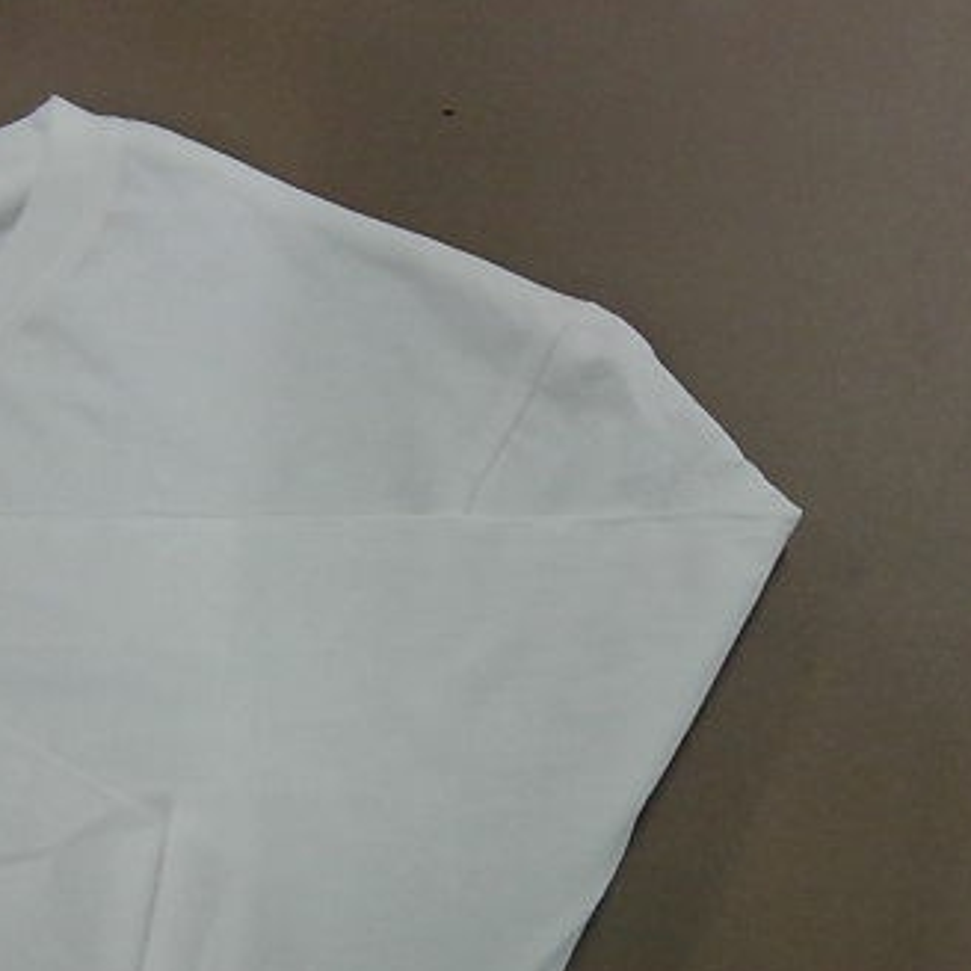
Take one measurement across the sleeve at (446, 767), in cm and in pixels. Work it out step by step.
Actual size ≈ 13.1 cm
Edges: (235, 661), (621, 855)
Size in the image = √((621 - 235)² + (855 - 661)²) = 432 px
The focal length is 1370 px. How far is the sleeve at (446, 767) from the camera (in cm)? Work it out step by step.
Depth = focal length · actual size / size in the image = 1370 · 13.1 / 432 = 41.5 cm
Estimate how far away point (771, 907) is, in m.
0.383
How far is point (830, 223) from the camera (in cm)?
44.0
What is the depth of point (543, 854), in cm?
39.1
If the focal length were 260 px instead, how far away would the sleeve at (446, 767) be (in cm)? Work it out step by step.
Depth = focal length · actual size / size in the image = 260 · 13.1 / 432 = 7.9 cm
